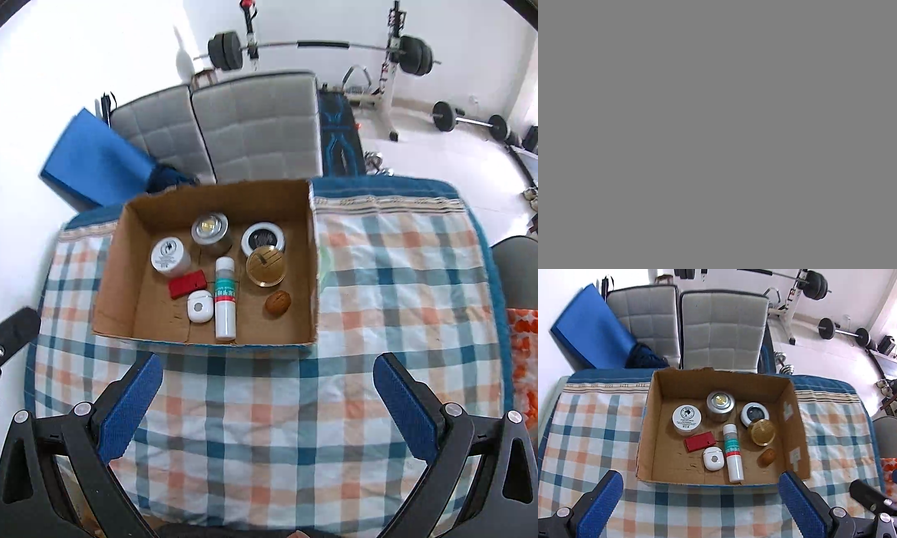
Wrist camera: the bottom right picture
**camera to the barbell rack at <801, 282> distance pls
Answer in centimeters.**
Estimated at 139.5 centimeters.

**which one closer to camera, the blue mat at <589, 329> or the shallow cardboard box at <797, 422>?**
It looks like the shallow cardboard box is nearer.

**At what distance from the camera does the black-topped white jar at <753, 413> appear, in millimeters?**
Close to 472 millimeters.

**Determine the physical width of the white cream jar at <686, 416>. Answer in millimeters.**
68 millimeters or so.

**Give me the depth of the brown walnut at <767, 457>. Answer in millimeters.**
It's about 423 millimeters away.

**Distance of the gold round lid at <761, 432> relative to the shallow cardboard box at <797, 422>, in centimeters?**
It comes to 8.9 centimeters.

